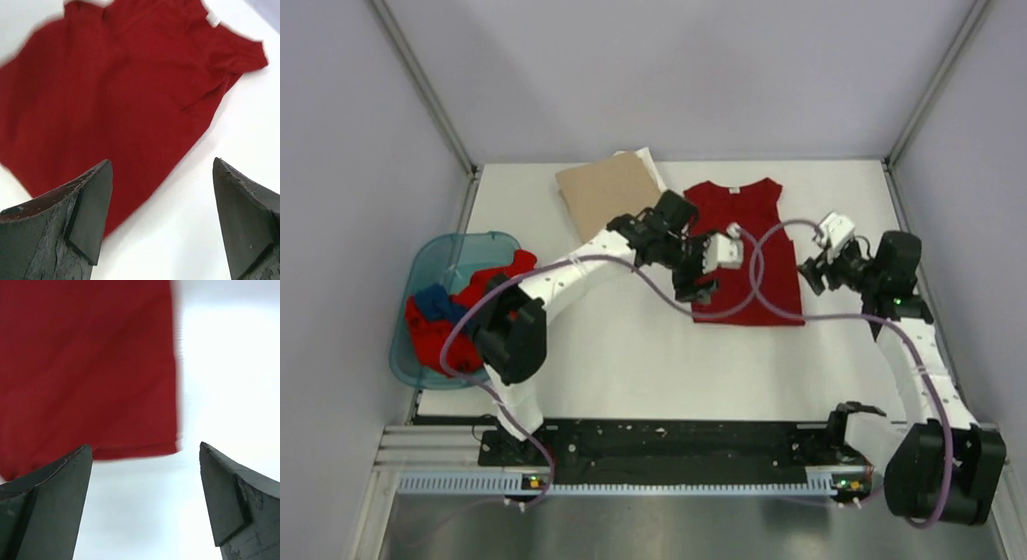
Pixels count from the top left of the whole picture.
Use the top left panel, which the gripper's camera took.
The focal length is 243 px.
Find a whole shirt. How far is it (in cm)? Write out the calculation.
Position in the image: (113, 88)
Endpoints: (43, 27), (185, 153)
Size in the image = sqrt((185 - 43)^2 + (153 - 27)^2) = 190 px
Physical size ≈ 24.7 cm
Depth = focal length * physical size / size in the image = 243 * 24.7 / 190 = 31.6 cm
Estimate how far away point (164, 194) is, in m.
0.309
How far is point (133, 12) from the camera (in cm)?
37.0
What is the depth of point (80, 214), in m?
0.092
